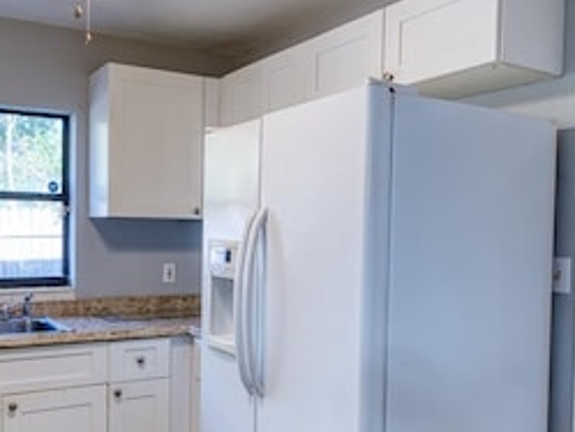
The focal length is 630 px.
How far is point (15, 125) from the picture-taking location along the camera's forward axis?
10.5 ft

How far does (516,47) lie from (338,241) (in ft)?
2.88

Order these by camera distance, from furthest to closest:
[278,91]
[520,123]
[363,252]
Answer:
[278,91]
[520,123]
[363,252]

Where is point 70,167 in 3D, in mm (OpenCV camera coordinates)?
(-1196, -263, 3329)

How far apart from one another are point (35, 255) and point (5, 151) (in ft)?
1.87

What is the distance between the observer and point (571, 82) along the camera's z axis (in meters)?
2.22

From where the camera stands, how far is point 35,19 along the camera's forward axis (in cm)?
312

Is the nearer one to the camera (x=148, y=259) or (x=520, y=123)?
(x=520, y=123)

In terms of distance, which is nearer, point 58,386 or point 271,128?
point 271,128

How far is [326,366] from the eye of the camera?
1831 millimetres

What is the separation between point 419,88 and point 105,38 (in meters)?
1.83

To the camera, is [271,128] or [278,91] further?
[278,91]

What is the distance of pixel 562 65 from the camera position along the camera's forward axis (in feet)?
7.33

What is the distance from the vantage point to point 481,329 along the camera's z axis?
1957mm

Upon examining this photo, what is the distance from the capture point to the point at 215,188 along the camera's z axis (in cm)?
235

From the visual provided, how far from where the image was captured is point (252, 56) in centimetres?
382

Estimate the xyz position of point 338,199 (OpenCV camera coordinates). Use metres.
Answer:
(0.13, -0.04, 1.80)

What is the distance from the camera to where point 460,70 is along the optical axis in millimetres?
2212

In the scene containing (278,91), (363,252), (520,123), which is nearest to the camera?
(363,252)

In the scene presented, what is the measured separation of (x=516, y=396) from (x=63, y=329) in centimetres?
190

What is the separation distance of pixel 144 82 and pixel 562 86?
191 centimetres

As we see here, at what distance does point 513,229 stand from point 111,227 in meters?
2.15

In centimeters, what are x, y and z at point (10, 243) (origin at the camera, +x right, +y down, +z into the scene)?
(-147, 15, 316)
